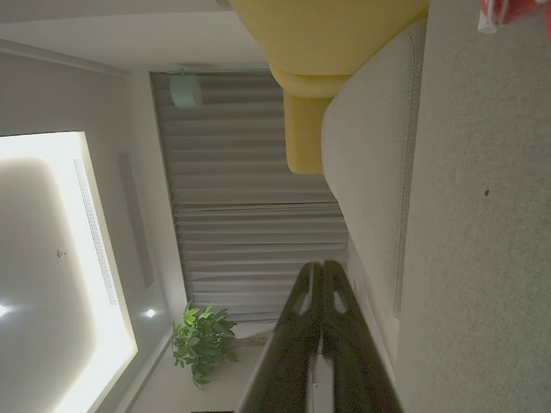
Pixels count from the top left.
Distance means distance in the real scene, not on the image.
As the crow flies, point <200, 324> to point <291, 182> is 1.84 m.
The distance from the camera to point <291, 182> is 3.82 m.
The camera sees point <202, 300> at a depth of 4.33 m.
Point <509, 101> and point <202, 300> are 4.47 m apart.
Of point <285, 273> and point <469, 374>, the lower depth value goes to point <469, 374>.
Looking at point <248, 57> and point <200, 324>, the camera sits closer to point <248, 57>.
